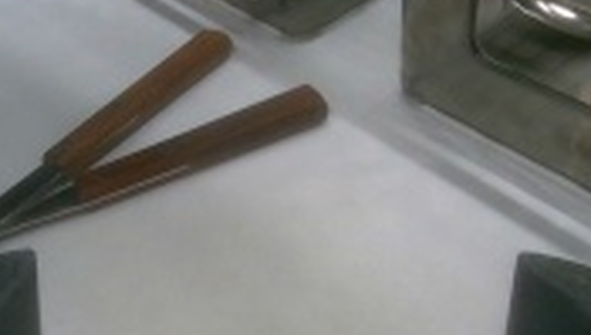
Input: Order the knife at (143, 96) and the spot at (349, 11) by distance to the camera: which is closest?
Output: the knife at (143, 96)
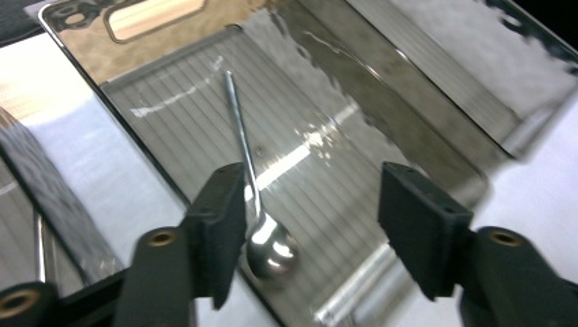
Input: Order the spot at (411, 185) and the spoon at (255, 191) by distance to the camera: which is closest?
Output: the spot at (411, 185)
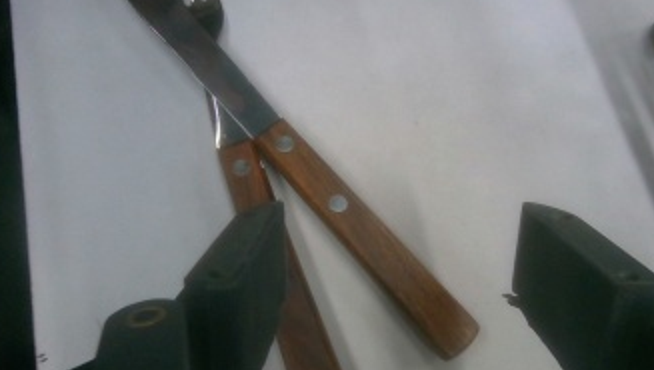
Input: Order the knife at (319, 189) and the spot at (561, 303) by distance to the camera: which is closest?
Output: the spot at (561, 303)
